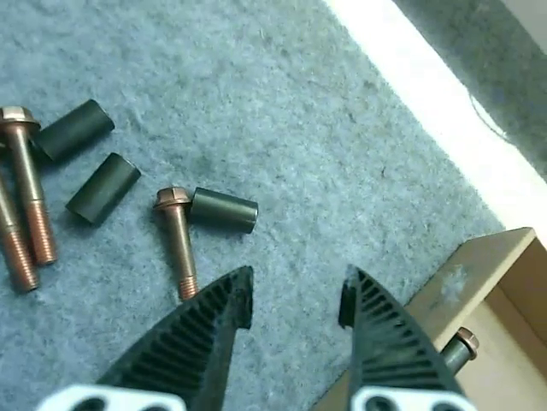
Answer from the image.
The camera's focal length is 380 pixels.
### For this image, determine the depth of the sleeve seen at (x=224, y=210).
20.0 centimeters.

### Report the point-to-point distance between the spot at pixel (x=172, y=376) and the sleeve seen at (x=224, y=210).
12.2 centimeters.

### Out of the spot at pixel (x=135, y=193) and the spot at pixel (x=361, y=157), which one is the farther away?
The spot at pixel (x=361, y=157).

### does the spot at pixel (x=145, y=31) sit closer to the lens than the spot at pixel (x=57, y=326) does
(yes/no)
No.

